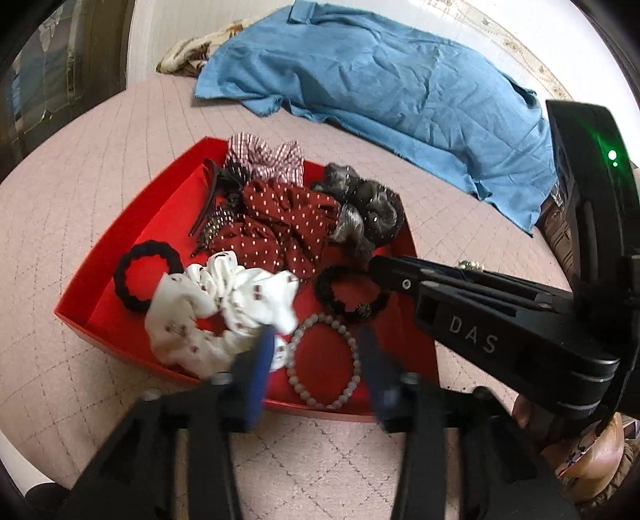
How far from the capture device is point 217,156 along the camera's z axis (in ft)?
0.806

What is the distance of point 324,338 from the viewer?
16.3 centimetres

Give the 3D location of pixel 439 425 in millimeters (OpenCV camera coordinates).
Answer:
(34, 43, 52)

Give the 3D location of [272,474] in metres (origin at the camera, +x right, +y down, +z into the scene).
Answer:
(-0.025, 0.116, 0.101)

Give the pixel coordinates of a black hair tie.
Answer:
[132, 276]

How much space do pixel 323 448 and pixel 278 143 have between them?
0.374 m

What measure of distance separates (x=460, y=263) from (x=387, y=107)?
366 mm

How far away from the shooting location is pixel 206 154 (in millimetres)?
242

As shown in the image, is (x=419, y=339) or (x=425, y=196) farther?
(x=425, y=196)

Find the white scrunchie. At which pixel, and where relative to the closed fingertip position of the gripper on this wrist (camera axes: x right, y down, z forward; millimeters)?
[208,312], offset (-55, -12, -15)

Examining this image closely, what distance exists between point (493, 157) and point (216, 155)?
0.608 metres

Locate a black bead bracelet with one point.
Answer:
[344,298]

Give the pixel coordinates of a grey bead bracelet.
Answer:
[320,360]

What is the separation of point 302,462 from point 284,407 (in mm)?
46

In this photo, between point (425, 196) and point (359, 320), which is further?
point (425, 196)

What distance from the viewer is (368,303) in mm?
193

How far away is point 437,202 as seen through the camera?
1.226ft

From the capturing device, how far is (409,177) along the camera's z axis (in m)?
0.396

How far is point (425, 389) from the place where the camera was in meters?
0.068

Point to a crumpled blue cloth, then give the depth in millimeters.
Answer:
(380, 80), 392 millimeters

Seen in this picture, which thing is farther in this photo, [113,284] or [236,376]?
[113,284]

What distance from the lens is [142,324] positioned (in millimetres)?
126
